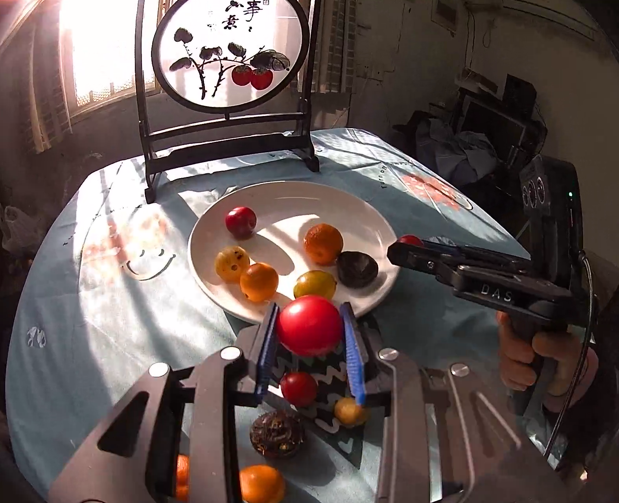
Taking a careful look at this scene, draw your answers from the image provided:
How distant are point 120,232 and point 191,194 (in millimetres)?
142

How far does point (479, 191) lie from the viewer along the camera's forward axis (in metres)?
0.836

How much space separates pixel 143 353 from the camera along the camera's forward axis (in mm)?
184

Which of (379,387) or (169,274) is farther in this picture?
(169,274)

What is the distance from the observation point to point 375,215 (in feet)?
1.093

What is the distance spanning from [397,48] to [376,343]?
1519 millimetres

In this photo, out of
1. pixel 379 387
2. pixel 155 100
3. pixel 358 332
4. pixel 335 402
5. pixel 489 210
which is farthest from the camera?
pixel 489 210

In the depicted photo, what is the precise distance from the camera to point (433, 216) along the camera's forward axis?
1.269 ft

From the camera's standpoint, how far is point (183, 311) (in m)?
0.228

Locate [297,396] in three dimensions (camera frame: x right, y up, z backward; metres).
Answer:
(-0.009, -0.116, -0.168)

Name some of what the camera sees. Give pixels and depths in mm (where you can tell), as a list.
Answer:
- spotted yellow fruit (231, 263): 241 mm
- white plate (371, 217): 336 mm
- bright red fruit (310, 326): 101 mm
- pale blue cloth (92, 312)
- black stand (229, 56): 323 mm
- dark patterned mat (328, 374): 202 mm

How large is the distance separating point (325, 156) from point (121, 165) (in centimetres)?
54.6

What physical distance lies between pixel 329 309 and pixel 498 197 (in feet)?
3.496

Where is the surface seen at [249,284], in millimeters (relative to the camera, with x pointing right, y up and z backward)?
(-57, -31, -224)

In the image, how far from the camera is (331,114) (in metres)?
1.092

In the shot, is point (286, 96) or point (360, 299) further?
point (286, 96)

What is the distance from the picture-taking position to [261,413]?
0.554 feet

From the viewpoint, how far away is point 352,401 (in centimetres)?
16.7
